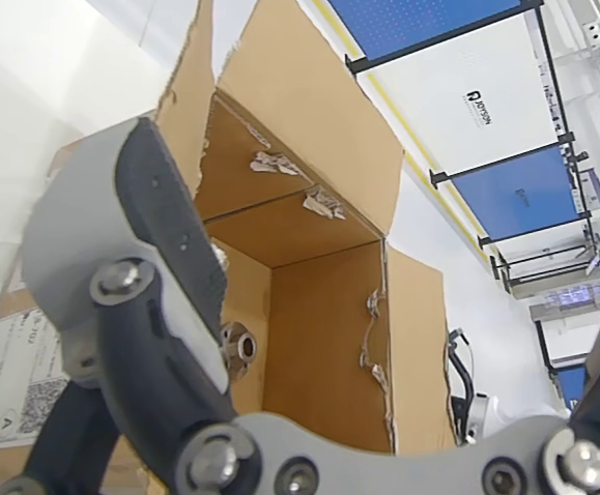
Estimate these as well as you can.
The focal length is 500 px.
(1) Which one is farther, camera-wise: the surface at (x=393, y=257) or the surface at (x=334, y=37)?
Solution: the surface at (x=334, y=37)
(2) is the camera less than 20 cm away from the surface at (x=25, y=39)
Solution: no
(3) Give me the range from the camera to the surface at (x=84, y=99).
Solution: about 46.9 cm
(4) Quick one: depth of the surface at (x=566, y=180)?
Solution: about 362.7 cm
